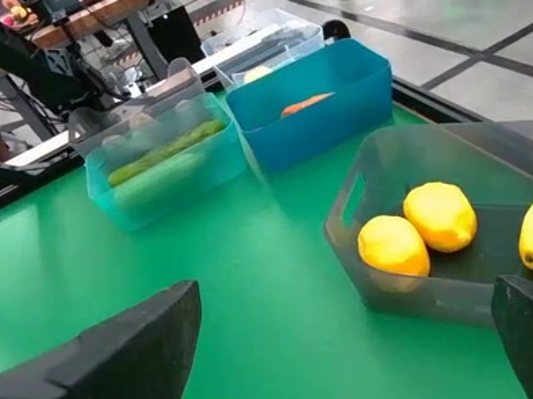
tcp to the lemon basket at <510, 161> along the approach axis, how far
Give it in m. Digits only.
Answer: 0.269
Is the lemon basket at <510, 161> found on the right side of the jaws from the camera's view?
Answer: yep
